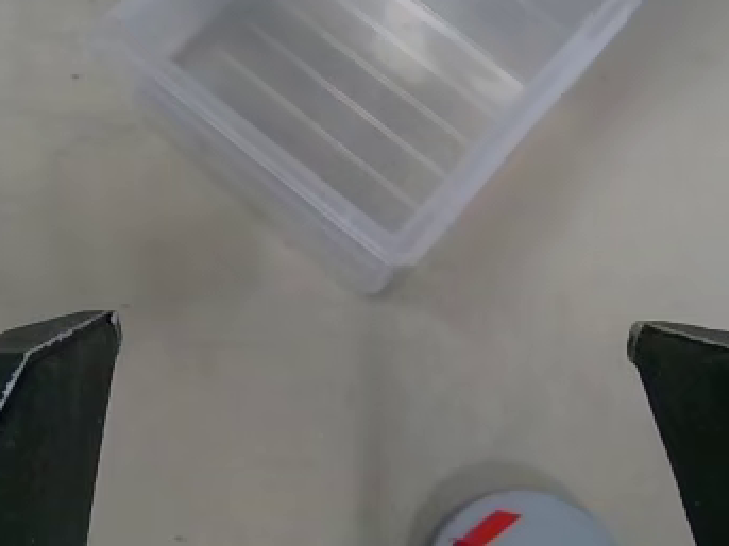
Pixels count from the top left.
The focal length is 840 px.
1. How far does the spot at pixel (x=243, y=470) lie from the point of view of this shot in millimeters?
196mm
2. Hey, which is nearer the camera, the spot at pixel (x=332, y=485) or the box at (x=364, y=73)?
the spot at pixel (x=332, y=485)
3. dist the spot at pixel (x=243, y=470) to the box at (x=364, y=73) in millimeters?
116mm
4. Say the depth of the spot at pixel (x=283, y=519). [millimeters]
193mm
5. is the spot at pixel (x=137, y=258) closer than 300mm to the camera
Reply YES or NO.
YES
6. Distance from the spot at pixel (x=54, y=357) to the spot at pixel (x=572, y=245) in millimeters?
175mm
